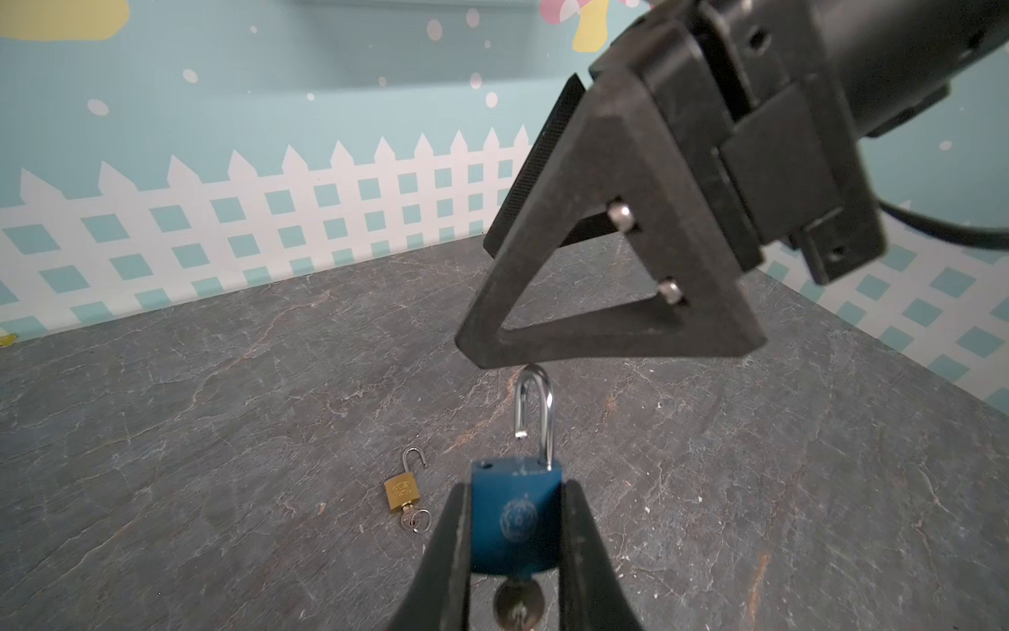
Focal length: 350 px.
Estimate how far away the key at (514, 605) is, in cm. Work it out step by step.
True size ≈ 1.3 cm
Edges: (493, 605), (545, 605)
Size in the image = 545 - 493 = 52 px
Distance from the camera = focal length × true size / size in the image = 350 × 1.3 / 52 = 8.8 cm
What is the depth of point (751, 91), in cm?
6.2
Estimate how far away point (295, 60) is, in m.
0.423
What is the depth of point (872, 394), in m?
0.427
